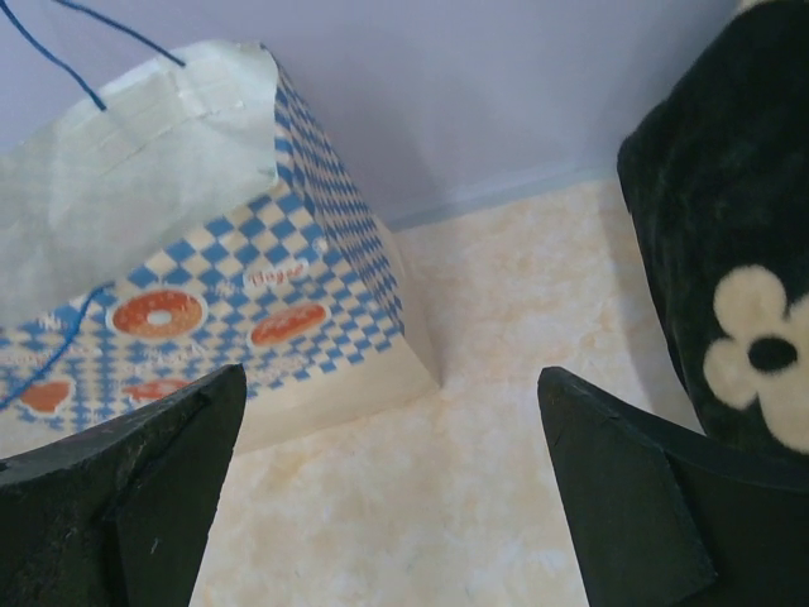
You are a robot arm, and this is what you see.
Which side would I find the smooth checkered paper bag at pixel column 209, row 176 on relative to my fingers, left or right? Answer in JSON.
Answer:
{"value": "left"}
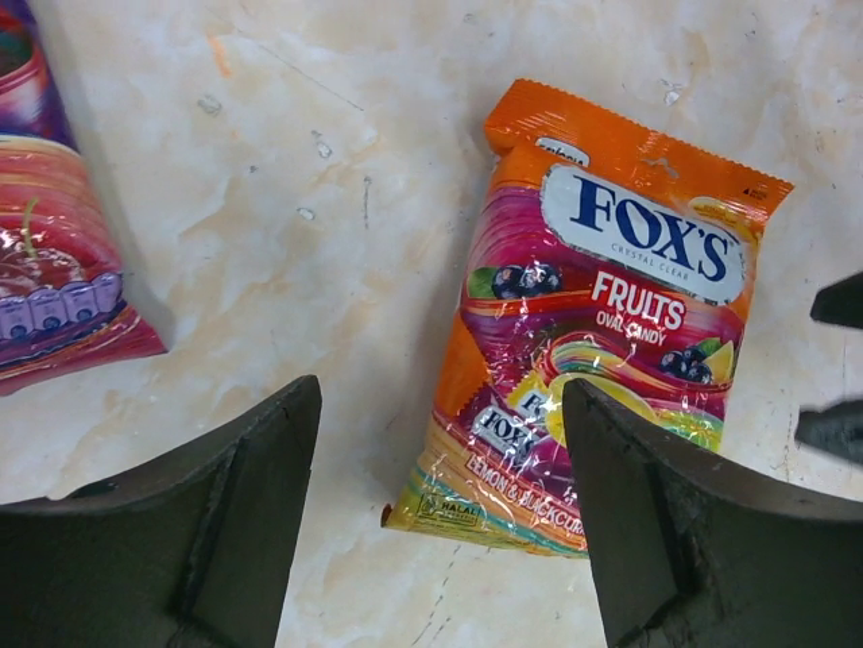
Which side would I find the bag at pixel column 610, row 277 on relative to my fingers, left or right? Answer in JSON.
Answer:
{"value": "right"}
